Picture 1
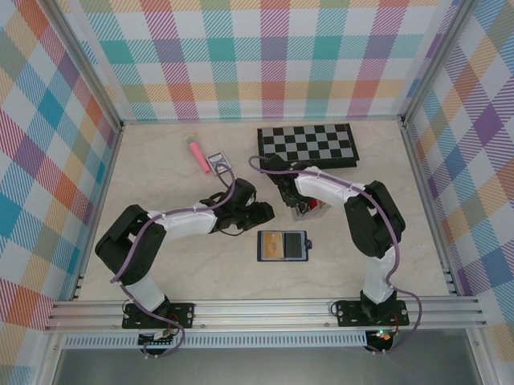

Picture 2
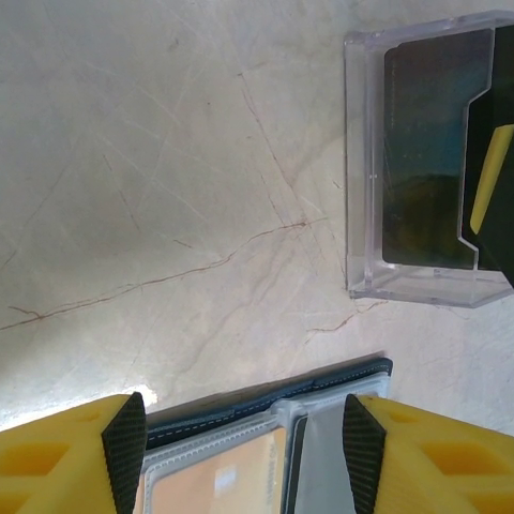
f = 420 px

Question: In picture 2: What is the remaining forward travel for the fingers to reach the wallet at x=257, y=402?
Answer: 0.048 metres ahead.

